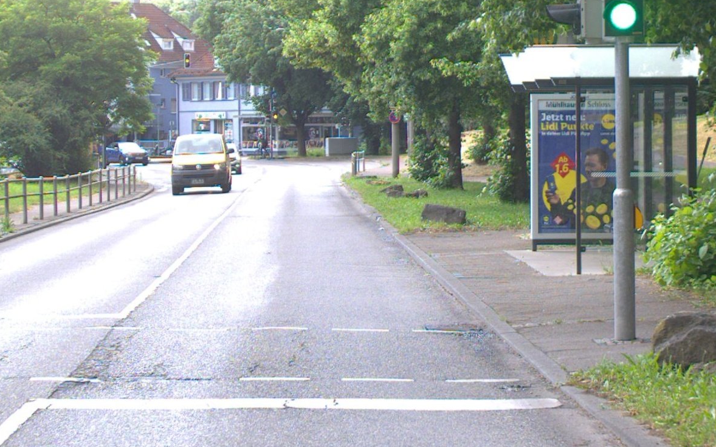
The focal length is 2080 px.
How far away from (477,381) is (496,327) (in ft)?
15.5

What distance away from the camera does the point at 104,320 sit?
19209mm

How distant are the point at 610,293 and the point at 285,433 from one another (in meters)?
10.7

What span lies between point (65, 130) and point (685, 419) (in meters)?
62.4

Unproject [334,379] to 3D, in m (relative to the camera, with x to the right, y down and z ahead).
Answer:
(-0.16, 1.09, 14.61)

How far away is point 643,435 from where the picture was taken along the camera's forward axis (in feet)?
36.8

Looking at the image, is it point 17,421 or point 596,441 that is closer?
point 596,441

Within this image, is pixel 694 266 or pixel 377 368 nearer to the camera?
pixel 377 368

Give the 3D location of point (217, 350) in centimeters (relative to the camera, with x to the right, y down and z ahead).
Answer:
(-112, 101, 1662)

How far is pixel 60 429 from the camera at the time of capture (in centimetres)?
1199

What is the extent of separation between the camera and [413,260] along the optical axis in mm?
30533

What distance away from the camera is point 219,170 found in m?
68.4

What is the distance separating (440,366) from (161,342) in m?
2.93

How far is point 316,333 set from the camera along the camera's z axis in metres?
18.0

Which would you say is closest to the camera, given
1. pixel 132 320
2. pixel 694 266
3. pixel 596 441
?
pixel 596 441

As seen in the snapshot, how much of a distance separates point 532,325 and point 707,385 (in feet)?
18.3

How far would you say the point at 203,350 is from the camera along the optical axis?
1669 cm

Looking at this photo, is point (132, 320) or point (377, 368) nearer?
point (377, 368)

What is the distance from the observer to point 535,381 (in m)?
14.5

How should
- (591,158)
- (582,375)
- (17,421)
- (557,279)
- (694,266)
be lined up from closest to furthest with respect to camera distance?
(17,421) → (582,375) → (694,266) → (557,279) → (591,158)

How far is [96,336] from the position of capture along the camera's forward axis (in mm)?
17769

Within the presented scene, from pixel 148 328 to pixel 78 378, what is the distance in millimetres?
4056

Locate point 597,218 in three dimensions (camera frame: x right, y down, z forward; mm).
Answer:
(2803, -51, 24486)
